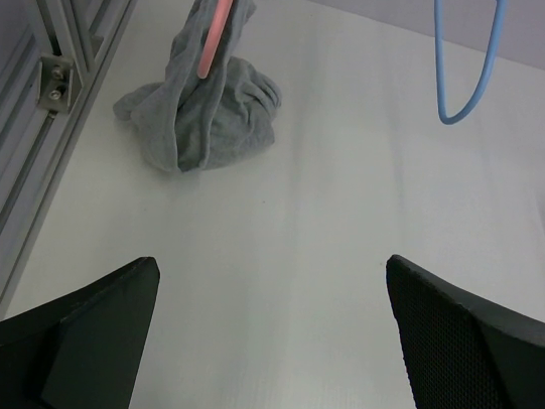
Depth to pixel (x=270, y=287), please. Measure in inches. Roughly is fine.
17
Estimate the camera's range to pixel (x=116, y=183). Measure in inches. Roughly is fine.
17
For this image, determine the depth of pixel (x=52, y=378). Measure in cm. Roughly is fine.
8
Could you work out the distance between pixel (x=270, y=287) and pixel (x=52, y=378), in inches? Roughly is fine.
14
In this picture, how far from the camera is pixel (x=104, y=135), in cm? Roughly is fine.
46
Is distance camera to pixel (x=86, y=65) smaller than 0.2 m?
No.
